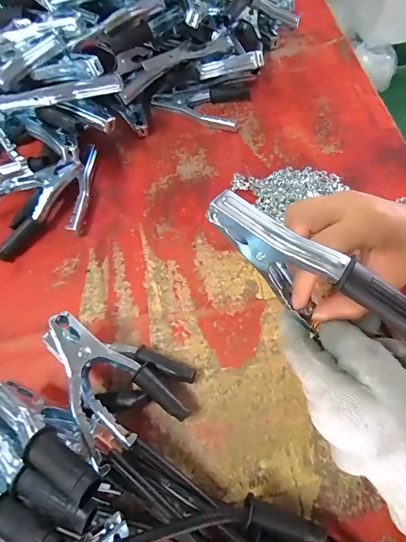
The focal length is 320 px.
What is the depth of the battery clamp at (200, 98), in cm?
48.4
